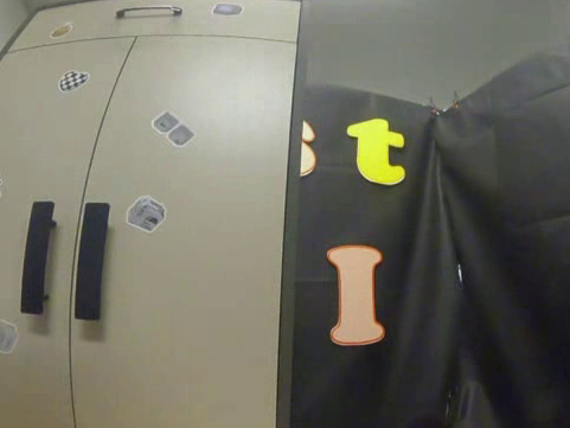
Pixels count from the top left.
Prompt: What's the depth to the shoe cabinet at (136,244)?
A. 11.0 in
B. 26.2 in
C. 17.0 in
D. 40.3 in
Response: C

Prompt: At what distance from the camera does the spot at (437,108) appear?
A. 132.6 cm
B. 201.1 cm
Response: A

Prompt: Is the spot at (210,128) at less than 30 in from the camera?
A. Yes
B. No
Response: A

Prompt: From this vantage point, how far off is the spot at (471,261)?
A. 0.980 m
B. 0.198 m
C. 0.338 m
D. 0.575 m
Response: A

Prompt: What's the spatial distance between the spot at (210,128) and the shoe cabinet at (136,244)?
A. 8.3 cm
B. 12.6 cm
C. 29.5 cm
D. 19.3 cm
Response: D

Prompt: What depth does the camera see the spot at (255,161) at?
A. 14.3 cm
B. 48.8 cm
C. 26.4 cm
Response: B

